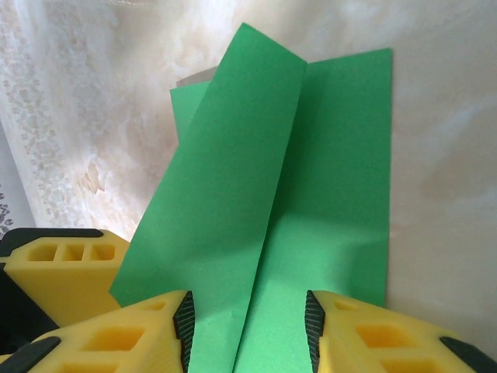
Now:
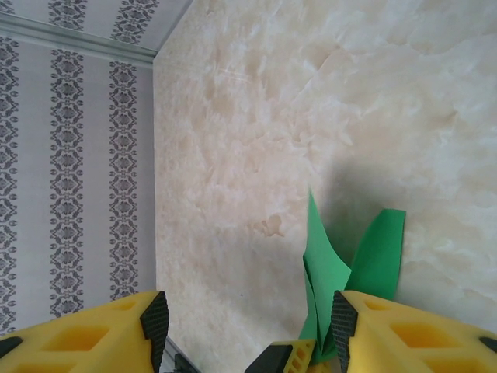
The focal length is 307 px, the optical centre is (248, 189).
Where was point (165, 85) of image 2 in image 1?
out of view
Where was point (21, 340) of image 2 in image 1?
on the gripper
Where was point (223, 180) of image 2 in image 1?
[45, 128]
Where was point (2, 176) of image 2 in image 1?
out of view
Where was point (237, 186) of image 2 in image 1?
[56, 133]
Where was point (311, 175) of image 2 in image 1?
[99, 93]
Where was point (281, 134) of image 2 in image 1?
[61, 39]
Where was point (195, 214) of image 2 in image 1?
[44, 180]
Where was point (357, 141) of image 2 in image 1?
[121, 15]
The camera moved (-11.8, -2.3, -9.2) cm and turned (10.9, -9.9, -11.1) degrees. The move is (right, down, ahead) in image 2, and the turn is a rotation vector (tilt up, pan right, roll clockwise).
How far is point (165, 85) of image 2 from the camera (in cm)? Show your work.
Match in image 1: out of view, so can't triangulate
Depth ≈ 73.8 cm
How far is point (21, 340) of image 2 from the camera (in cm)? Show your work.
Match in image 1: it moves with the camera, so can't triangulate
Depth ≈ 6.3 cm
